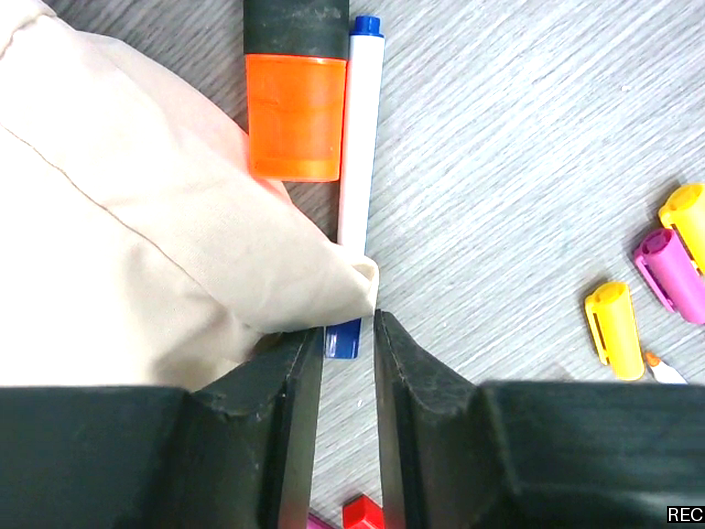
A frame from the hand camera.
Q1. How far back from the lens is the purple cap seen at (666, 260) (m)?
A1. 0.147m

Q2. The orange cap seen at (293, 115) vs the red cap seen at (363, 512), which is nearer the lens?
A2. the orange cap

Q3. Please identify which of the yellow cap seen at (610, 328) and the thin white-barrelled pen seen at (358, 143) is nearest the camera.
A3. the thin white-barrelled pen

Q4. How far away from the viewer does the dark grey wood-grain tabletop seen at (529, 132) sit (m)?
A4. 0.137m

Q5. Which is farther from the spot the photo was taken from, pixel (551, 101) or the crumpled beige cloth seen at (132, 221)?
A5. pixel (551, 101)

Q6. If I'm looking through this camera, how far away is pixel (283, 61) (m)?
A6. 0.109m

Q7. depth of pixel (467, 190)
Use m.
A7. 0.143m

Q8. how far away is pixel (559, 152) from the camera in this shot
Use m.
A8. 0.140m

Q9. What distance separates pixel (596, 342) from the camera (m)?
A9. 0.167m

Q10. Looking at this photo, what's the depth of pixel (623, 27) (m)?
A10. 0.126m

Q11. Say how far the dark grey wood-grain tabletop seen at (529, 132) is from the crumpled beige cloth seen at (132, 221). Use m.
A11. 0.117m

